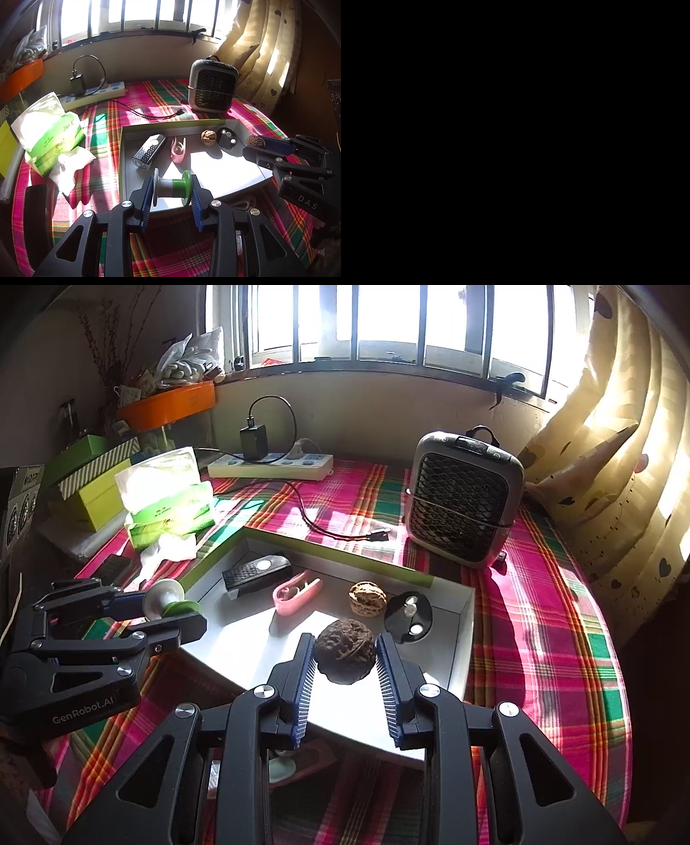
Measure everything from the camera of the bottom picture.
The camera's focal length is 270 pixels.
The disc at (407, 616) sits 20 cm from the camera.
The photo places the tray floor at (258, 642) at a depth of 20 cm.
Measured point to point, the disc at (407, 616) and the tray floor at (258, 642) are 12 cm apart.
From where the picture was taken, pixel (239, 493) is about 41 cm away.
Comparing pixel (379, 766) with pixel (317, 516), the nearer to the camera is pixel (379, 766).
